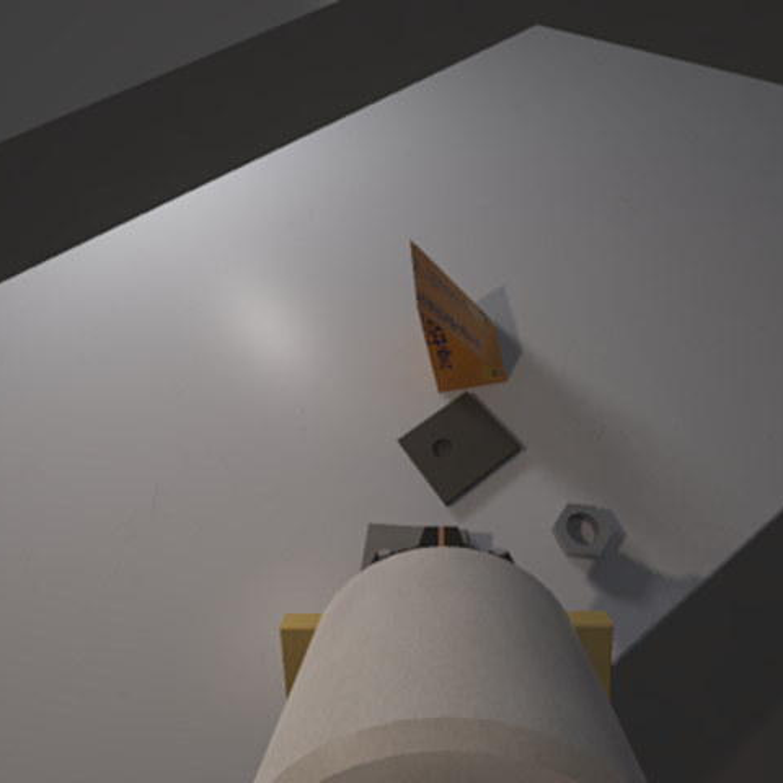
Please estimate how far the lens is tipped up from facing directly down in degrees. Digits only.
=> 35
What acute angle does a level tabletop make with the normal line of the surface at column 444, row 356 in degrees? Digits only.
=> 0
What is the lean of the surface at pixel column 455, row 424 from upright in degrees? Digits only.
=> 90
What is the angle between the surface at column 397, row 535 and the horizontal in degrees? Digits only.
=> 0
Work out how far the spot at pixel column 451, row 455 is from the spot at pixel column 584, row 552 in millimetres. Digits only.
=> 114
